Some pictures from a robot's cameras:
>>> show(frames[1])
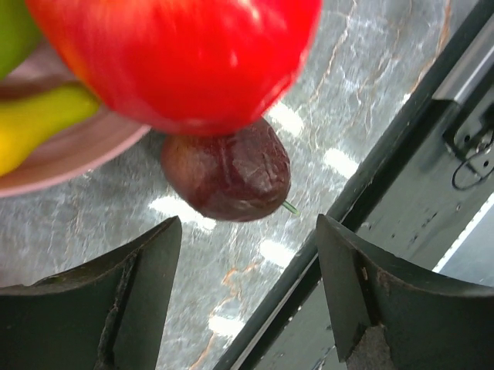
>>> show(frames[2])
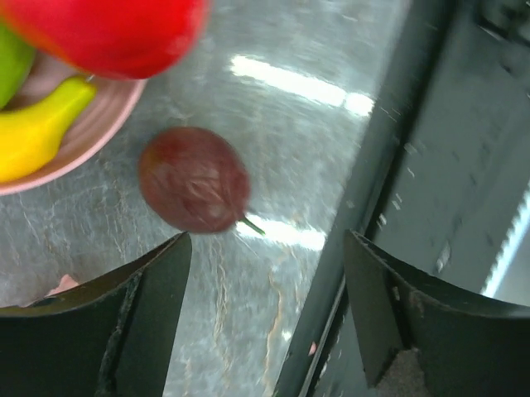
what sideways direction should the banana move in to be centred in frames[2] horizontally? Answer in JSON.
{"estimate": "right"}

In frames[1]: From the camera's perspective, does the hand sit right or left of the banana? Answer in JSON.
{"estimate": "right"}

